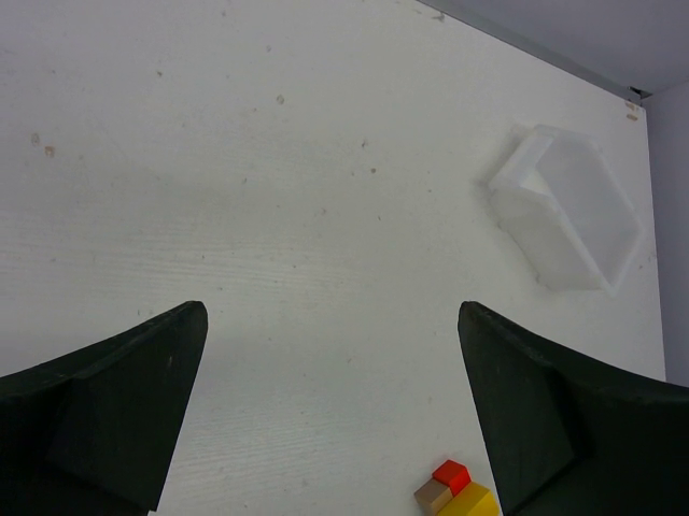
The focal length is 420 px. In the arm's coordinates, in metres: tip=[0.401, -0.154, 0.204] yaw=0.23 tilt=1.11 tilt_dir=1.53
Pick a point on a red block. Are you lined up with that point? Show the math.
Red block: pixel (450, 473)
Going straight down, the gripper lands at: (215, 339)
Gap right in the image ≈ 0.225 m
Gap up in the image ≈ -0.126 m
Image right, in the arm's axes = (cos(yaw), sin(yaw)) = (cos(0.23), sin(0.23)) = (0.974, 0.228)
Image up, in the arm's axes = (-sin(yaw), cos(yaw)) = (-0.228, 0.974)
Move = gap right × image right + gap up × image up = 0.225 × (0.974, 0.228) + (-0.126) × (-0.228, 0.974) = (0.248, -0.071) m
Target = tip + move = (0.401, -0.154) + (0.248, -0.071) = (0.649, -0.225) m
Length of the move = √(0.248² + (-0.071)²) = 0.258 m
Lined up (within 0.02 m)? 0.258 ≥ 0.02, so no
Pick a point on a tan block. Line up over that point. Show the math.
Tan block: pixel (434, 495)
Going straight down, the gripper lands at: (215, 339)
Gap right in the image ≈ 0.204 m
Gap up in the image ≈ -0.141 m
Image right, in the arm's axes = (cos(yaw), sin(yaw)) = (cos(0.23), sin(0.23)) = (0.974, 0.228)
Image up, in the arm's axes = (-sin(yaw), cos(yaw)) = (-0.228, 0.974)
Move = gap right × image right + gap up × image up = 0.204 × (0.974, 0.228) + (-0.141) × (-0.228, 0.974) = (0.231, -0.091) m
Target = tip + move = (0.401, -0.154) + (0.231, -0.091) = (0.632, -0.245) m
Length of the move = √(0.231² + (-0.091)²) = 0.248 m
Lined up to begin with (within 0.02 m)? 0.248 ≥ 0.02, so no
